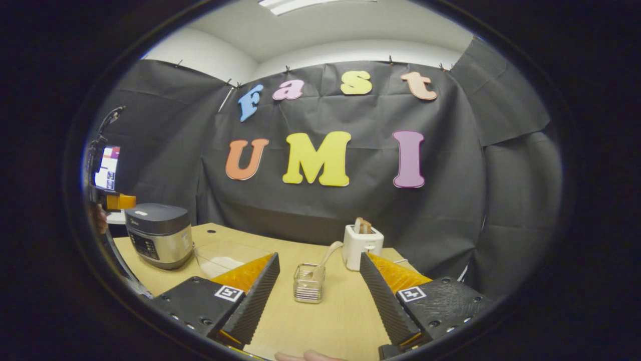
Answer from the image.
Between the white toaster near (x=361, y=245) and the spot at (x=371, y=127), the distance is 63.3 centimetres.
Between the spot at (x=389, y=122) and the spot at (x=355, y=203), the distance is 50.2 centimetres.
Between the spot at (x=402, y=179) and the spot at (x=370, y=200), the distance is 18.5 centimetres.
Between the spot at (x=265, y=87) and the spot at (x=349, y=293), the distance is 155.9 centimetres.
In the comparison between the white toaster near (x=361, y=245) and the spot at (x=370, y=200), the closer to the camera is the white toaster near (x=361, y=245).
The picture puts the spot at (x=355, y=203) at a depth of 75.4 centimetres.
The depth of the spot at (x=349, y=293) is 38.5 centimetres.
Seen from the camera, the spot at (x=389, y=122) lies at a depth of 70.8 centimetres.
